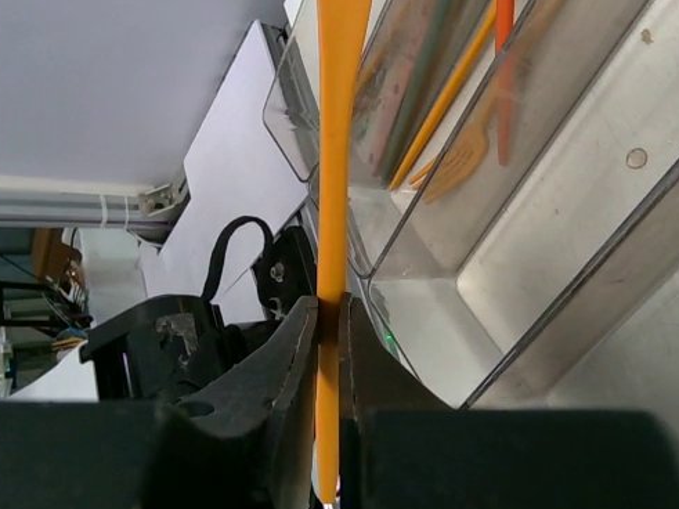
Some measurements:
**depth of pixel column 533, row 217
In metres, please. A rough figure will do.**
In camera coordinates, pixel column 533, row 217 has a depth of 0.26 metres.

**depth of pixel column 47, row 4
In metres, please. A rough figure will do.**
In camera coordinates, pixel column 47, row 4 has a depth of 0.44 metres.

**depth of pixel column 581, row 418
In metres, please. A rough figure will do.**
In camera coordinates, pixel column 581, row 418 has a depth of 0.03 metres.

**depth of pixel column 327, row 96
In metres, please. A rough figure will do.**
In camera coordinates, pixel column 327, row 96 has a depth of 0.13 metres.

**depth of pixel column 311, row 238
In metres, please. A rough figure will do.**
In camera coordinates, pixel column 311, row 238 has a depth of 0.42 metres.

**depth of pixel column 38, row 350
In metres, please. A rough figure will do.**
In camera coordinates, pixel column 38, row 350 has a depth of 2.79 metres.

